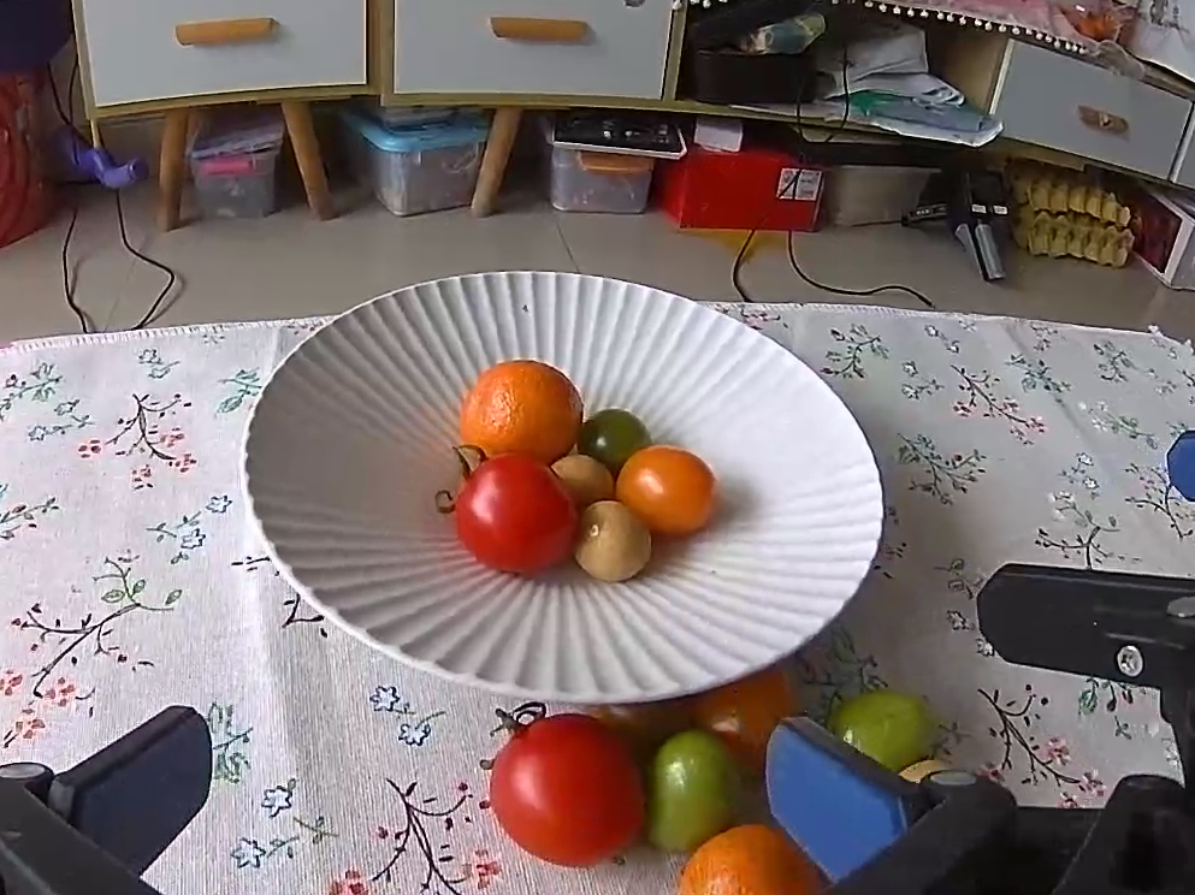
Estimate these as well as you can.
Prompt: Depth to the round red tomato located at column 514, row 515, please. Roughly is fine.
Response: 0.26 metres

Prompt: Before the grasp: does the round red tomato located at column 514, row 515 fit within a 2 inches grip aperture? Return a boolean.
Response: true

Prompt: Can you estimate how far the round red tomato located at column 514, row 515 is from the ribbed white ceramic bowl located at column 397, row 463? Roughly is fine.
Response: 0.05 metres

